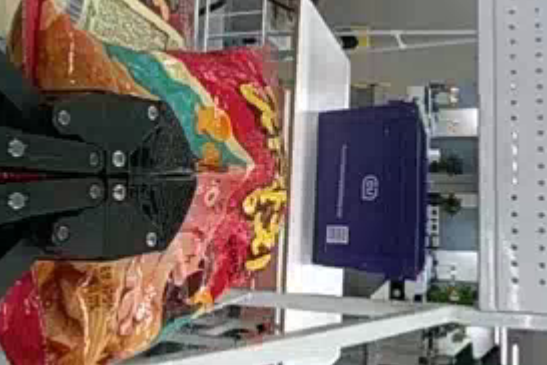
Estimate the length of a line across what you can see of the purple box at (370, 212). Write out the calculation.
True span ~ 50.2 cm
Edge pixels: (368, 270), (375, 106)
Apparent span = sqrt((375 - 368)**2 + (270 - 106)**2) = 164 px
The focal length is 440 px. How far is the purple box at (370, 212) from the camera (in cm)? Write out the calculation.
Distance = focal length * true span / apparent span = 440 * 50.2 / 164 = 134.7 cm
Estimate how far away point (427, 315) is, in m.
0.417
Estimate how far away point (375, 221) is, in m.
1.306
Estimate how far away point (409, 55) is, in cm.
241.4
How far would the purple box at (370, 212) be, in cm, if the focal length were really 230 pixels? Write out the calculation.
Distance = focal length * true span / apparent span = 230 * 50.2 / 164 = 70.4 cm
